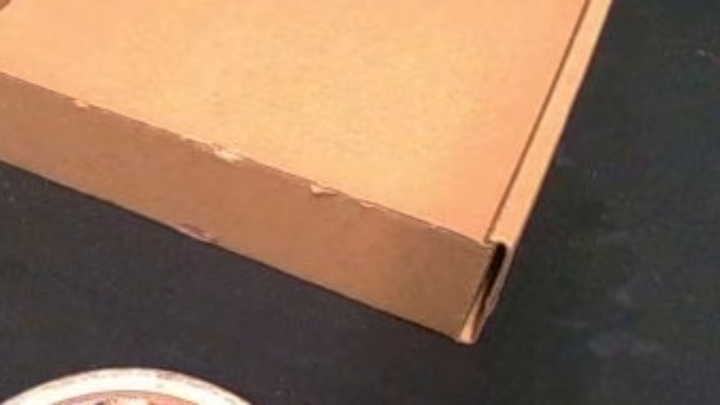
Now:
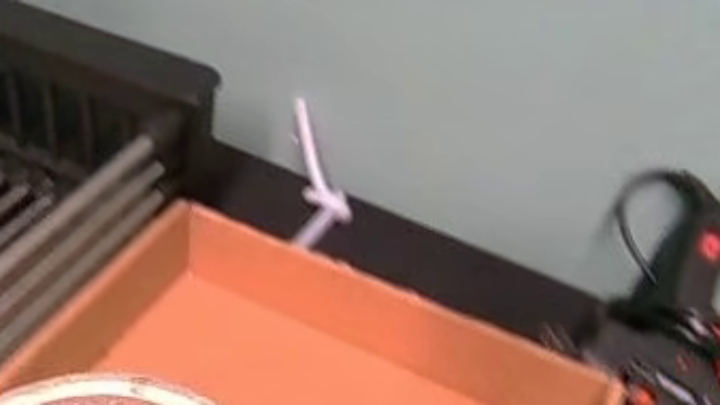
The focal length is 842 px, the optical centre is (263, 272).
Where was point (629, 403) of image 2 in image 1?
out of view
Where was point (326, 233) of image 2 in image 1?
out of view
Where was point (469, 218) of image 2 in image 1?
out of view
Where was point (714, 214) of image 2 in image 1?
out of view
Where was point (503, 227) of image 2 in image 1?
out of view
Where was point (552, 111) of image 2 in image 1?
out of view
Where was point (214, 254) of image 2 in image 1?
out of view
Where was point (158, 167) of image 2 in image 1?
out of view
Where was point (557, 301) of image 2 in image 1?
out of view
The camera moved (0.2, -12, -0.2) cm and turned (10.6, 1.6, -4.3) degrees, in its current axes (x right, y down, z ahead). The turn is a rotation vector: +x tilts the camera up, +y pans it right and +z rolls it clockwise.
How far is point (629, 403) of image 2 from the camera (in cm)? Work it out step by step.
Match in image 1: out of view, so can't triangulate
Estimated depth ≈ 33.3 cm
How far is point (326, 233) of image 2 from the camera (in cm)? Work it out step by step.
Match in image 1: out of view, so can't triangulate
Estimated depth ≈ 43.6 cm
